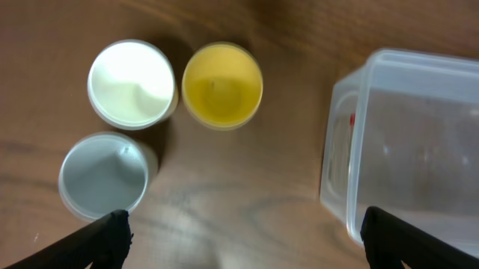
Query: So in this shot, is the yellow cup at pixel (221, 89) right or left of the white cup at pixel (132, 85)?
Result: right
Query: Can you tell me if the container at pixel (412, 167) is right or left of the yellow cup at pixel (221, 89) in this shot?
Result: right
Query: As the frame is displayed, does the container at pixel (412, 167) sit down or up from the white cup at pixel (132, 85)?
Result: down
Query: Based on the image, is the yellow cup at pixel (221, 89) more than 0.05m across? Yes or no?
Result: yes
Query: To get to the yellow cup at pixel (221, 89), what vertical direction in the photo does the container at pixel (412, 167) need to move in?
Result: up
